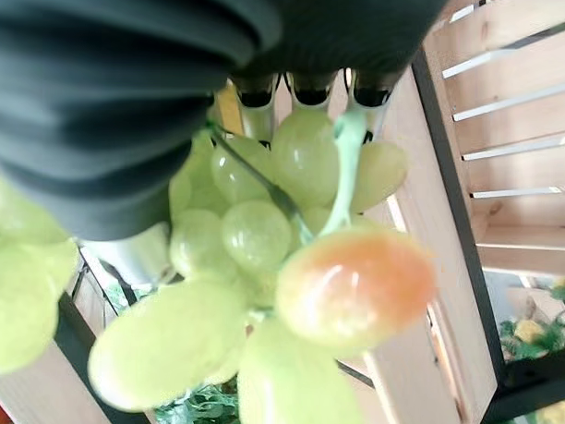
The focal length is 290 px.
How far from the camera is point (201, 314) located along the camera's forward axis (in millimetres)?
77

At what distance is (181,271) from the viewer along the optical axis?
86 mm

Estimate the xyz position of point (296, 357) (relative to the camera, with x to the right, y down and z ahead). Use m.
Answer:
(0.004, 0.039, 0.078)

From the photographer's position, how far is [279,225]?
90mm

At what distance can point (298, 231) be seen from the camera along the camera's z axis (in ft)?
0.322

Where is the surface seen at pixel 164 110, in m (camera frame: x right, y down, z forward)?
(-0.022, -0.019, 0.054)

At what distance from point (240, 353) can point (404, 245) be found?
0.060 metres

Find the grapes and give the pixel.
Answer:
(251, 297)

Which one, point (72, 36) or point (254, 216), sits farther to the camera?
point (254, 216)

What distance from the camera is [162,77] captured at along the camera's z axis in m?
0.048

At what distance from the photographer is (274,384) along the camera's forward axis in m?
0.073

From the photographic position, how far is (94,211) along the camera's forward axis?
2.40 inches

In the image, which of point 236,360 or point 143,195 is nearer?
point 143,195

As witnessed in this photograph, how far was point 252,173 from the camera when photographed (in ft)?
0.332

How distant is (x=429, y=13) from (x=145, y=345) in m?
0.096

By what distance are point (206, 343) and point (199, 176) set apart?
57mm

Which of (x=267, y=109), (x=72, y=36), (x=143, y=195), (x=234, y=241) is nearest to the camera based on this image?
(x=72, y=36)

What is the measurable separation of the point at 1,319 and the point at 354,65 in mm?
118
